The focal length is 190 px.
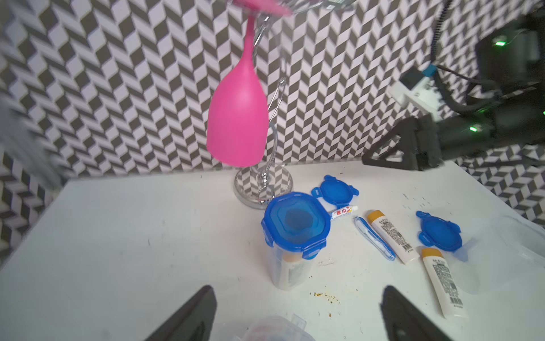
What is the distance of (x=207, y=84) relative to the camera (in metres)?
0.410

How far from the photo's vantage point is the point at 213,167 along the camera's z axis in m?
0.507

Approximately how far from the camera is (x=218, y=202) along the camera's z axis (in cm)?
43.0

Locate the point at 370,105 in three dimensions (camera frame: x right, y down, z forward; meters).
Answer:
(0.228, -0.208, 0.544)

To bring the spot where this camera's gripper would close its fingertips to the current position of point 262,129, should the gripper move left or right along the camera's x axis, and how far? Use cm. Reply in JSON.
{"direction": "left", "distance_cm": 3.6}

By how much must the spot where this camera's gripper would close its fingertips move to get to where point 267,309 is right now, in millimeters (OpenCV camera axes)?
(-36, 134, 203)

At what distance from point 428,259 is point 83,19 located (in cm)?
71.5

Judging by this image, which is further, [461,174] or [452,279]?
[461,174]

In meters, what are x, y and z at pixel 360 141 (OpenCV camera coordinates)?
(0.229, -0.124, 0.615)

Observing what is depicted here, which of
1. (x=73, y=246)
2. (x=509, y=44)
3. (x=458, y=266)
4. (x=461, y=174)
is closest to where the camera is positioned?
(x=509, y=44)

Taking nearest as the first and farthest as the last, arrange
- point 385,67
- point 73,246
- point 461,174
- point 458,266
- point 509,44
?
point 509,44
point 73,246
point 458,266
point 385,67
point 461,174

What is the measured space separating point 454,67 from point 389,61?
224 mm

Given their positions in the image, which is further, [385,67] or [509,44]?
[385,67]

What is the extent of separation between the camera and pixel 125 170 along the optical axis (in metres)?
0.475

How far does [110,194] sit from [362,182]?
603mm

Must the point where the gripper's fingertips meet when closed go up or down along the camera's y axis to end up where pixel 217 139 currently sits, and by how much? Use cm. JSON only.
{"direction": "up", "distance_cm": 10.3}

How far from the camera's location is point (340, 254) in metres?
0.380

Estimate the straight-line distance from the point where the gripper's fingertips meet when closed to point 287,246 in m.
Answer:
0.126

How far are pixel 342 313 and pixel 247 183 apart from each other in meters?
0.306

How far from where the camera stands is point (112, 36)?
1.080 ft

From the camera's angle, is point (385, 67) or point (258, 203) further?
point (385, 67)

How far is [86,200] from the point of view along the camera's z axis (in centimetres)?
39.5

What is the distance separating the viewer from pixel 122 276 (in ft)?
1.004

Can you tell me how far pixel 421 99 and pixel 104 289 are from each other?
21.65 inches

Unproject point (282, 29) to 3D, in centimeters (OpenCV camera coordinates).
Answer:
(-1.5, -29.0, 38.4)

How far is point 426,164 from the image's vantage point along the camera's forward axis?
0.268 meters

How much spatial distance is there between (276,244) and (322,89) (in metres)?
0.397
